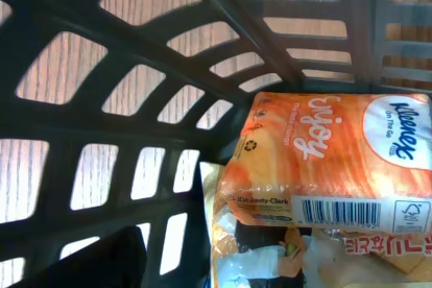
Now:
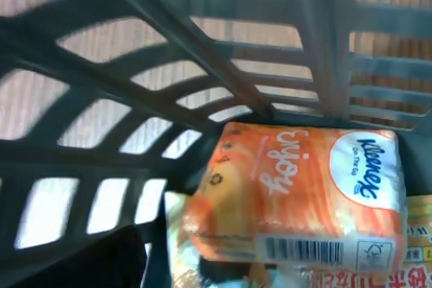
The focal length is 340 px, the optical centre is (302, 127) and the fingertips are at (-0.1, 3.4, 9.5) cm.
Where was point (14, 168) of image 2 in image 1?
[61, 134]
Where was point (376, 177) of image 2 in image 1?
[411, 139]
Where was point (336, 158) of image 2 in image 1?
[370, 121]
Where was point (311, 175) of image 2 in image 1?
[345, 139]
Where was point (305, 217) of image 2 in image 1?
[341, 179]
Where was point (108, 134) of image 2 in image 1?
[145, 102]
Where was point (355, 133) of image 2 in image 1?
[387, 97]
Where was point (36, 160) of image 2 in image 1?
[81, 126]
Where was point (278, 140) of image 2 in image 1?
[309, 106]
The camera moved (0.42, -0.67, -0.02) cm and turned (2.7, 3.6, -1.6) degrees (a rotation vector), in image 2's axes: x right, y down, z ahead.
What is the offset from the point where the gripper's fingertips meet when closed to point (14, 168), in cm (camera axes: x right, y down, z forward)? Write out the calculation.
Same point in image 1: (61, 134)
Lens distortion: small
Corrected for the turn = (61, 134) rotated by (-2.7, -3.6, 1.6) degrees = (27, 143)
Parallax in y = 143 - 168 = -25 px
Pixels from centre = 143 - 127 = 16 px
Depth = (focal length × move down - pixels from centre × move ahead) / parallax = (340 × (-0.67) - 16 × (-0.02)) / (-25) = (-227.8 - (-0.32)) / (-25) = -227.48 / (-25) = 9.1 cm
Right of the camera = (x - centre x) × depth / focal length = (14 - 302) × 9.1 / 340 = -7.7 cm
Down from the camera = (y - centre y) × depth / focal length = (168 - 127) × 9.1 / 340 = 1.1 cm
Offset = (right, down, depth) - fingertips = (-7.7, 1.1, 9.1) - (-0.1, 3.4, 9.5) = (-7.6, -2.3, -0.4) cm
Would closing now pinch that exact spot? no
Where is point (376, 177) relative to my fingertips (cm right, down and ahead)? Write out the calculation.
Same point in image 1: (411, 139)
Lens distortion: small
Corrected for the turn = (411, 139) rotated by (-2.7, -3.6, 1.6) degrees = (388, 157)
Parallax in y = 157 - 177 = -20 px
Pixels from centre = 157 - 127 = 30 px
Depth = (focal length × move down - pixels from centre × move ahead) / parallax = (340 × (-0.67) - 30 × (-0.02)) / (-20) = (-227.8 - (-0.6)) / (-20) = -227.2 / (-20) = 11.4 cm
Right of the camera = (x - centre x) × depth / focal length = (376 - 302) × 11.4 / 340 = 2.5 cm
Down from the camera = (y - centre y) × depth / focal length = (177 - 127) × 11.4 / 340 = 1.7 cm
Offset = (right, down, depth) - fingertips = (2.5, 1.7, 11.4) - (-0.1, 3.4, 9.5) = (2.6, -1.7, 1.9) cm
Would closing now pinch that exact spot? no
